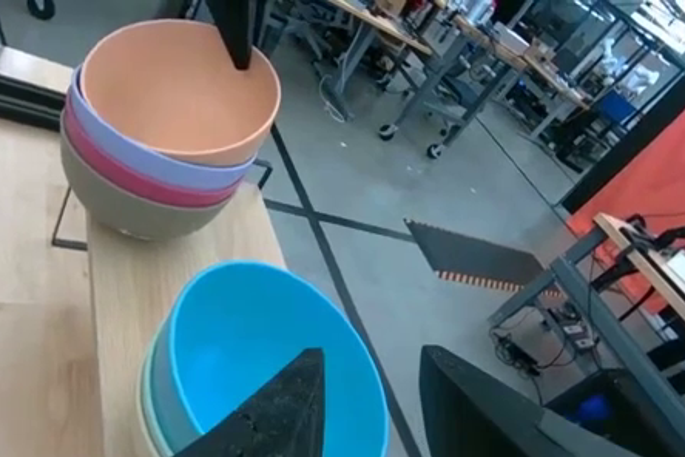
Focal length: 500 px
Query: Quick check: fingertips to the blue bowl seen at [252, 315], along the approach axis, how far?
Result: 0.206m
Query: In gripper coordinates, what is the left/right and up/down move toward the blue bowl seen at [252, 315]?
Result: left by 0.055m; down by 0.081m
